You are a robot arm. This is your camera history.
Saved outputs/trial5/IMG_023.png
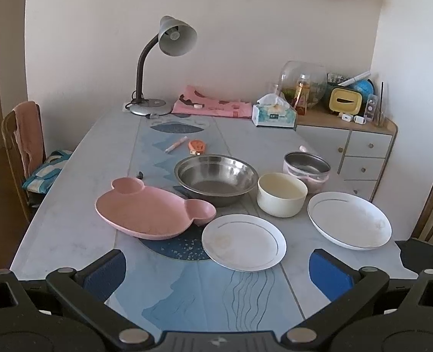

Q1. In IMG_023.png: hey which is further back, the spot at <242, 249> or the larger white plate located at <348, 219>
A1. The larger white plate located at <348, 219>

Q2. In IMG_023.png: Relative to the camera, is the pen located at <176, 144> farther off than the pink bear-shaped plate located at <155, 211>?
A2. Yep

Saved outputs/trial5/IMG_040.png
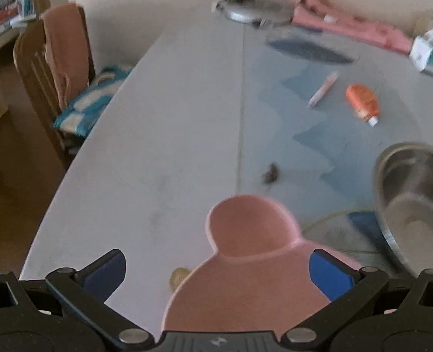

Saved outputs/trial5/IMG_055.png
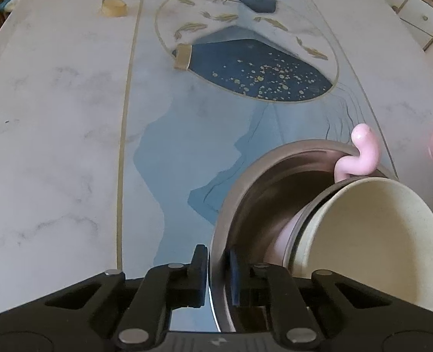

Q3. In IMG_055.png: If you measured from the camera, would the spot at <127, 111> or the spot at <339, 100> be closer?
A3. The spot at <127, 111>

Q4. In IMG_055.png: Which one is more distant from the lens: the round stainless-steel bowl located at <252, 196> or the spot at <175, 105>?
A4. The spot at <175, 105>

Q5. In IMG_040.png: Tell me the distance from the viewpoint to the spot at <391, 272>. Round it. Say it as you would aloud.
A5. Twenty-two centimetres

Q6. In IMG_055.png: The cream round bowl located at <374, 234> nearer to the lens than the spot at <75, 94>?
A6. Yep

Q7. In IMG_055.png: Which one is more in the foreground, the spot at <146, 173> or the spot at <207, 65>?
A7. The spot at <146, 173>

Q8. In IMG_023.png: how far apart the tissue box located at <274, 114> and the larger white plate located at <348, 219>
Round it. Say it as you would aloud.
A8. Fifty-nine centimetres

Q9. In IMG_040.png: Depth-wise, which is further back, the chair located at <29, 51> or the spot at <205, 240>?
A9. The chair located at <29, 51>

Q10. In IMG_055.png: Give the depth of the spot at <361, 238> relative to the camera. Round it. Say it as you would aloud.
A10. Fifteen centimetres

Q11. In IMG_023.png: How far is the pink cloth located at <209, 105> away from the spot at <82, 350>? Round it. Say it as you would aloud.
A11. One hundred thirty centimetres

